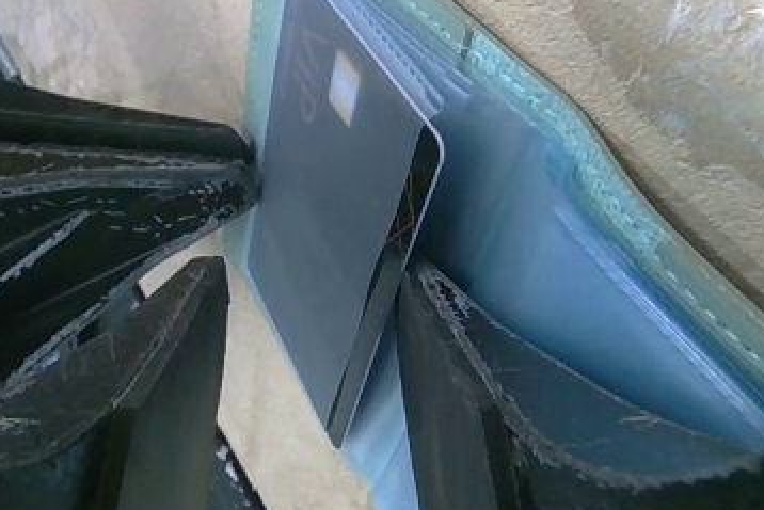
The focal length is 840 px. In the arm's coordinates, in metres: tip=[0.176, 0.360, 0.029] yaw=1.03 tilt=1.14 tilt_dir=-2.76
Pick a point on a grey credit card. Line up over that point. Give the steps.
Grey credit card: pixel (348, 152)
Spot straight below the gripper: (357, 264)
Offset right in the image ≈ -0.002 m
Offset up in the image ≈ 0.021 m
Image right, in the arm's axes = (cos(yaw), sin(yaw)) = (cos(1.03), sin(1.03)) = (0.515, 0.857)
Image up, in the arm's axes = (-sin(yaw), cos(yaw)) = (-0.857, 0.515)
Move = offset right · image right + offset up · image up = -0.002 · (0.515, 0.857) + 0.021 · (-0.857, 0.515) = (-0.019, 0.009) m
Target = tip + move = (0.176, 0.360) + (-0.019, 0.009) = (0.157, 0.369) m
Length of the move = √((-0.019)² + 0.009²) = 0.021 m
Lined up before moving (within 0.02 m)? 0.021 ≥ 0.02, so no
